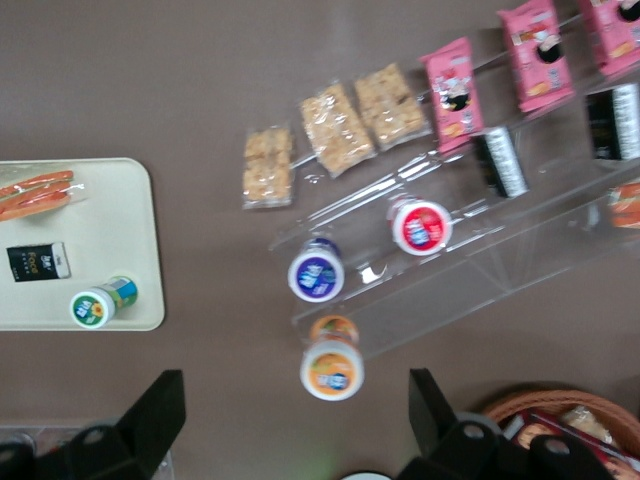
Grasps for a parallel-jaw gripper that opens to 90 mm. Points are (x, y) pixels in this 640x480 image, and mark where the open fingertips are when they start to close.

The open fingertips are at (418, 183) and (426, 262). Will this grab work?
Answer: Yes

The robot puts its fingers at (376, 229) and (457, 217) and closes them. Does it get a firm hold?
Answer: Yes

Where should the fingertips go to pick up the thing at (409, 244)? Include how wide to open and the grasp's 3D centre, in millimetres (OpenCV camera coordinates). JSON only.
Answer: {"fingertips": [[392, 250], [441, 197]], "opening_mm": 77, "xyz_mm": [100, -17, 416]}

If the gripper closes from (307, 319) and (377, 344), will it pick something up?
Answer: No

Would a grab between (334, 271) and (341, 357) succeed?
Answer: No

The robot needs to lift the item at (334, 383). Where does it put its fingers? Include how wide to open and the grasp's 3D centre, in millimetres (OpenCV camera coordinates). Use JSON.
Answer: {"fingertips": [[294, 356], [371, 361]], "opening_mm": 77, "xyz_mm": [8, 118, 384]}

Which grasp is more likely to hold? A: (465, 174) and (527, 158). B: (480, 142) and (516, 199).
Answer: A

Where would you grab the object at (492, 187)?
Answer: [[473, 172], [518, 152]]

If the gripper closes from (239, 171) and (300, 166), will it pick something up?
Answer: Yes

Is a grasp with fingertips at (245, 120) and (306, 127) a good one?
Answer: No

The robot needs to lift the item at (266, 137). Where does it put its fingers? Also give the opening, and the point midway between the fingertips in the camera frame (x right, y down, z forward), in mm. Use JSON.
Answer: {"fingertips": [[240, 167], [299, 165]], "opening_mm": 83, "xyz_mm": [-75, -102, 529]}

